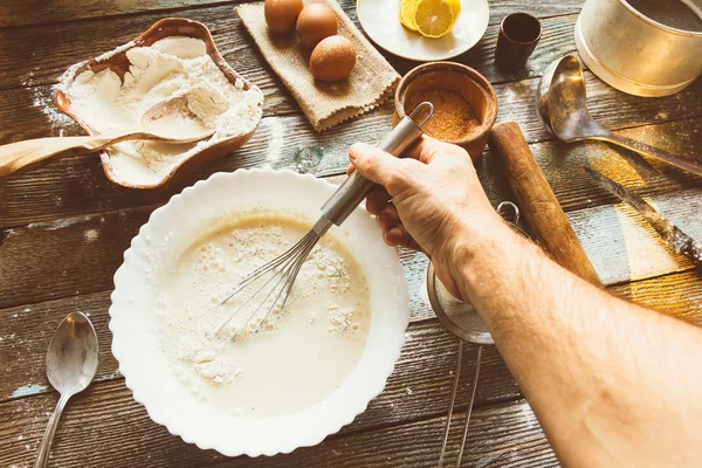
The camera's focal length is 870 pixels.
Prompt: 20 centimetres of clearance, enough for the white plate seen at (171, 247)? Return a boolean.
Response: False

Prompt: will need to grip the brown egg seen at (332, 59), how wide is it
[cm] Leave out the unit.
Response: 4.7

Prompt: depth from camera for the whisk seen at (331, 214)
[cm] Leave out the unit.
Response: 68.8

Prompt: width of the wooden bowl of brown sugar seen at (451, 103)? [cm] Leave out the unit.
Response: 9.2

